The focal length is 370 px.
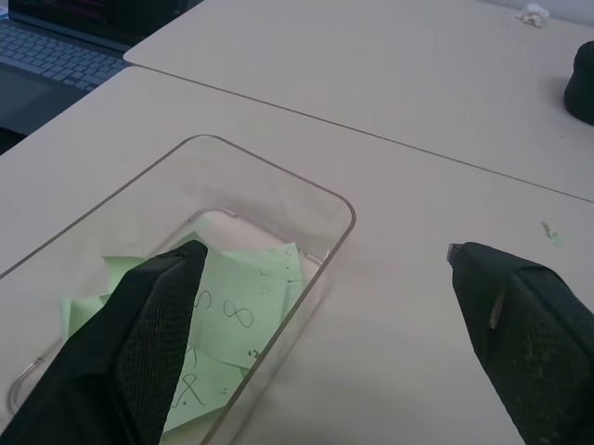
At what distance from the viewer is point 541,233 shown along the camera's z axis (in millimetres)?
276

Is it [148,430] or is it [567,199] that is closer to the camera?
[148,430]

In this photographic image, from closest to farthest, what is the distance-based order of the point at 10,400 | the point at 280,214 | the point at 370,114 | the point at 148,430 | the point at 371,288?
the point at 148,430 → the point at 10,400 → the point at 371,288 → the point at 280,214 → the point at 370,114

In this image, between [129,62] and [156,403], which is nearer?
[156,403]

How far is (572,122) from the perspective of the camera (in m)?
0.374

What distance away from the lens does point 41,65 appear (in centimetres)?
66.6

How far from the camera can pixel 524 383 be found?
68mm

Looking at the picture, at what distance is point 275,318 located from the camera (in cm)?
22.5

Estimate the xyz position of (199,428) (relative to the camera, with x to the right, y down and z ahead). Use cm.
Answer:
(-5.0, 10.4, 18.3)

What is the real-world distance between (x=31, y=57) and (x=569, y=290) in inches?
35.48

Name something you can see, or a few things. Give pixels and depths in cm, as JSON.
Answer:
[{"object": "green note", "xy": [237, 305], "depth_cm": 22.8}]

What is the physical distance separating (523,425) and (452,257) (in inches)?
1.66

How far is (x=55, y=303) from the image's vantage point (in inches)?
7.88

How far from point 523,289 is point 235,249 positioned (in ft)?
0.685

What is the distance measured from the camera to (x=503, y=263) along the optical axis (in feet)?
0.252

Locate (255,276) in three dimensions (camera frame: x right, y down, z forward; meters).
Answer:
(-0.027, 0.035, 0.240)

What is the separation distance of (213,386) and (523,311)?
174 millimetres

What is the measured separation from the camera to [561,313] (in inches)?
2.41
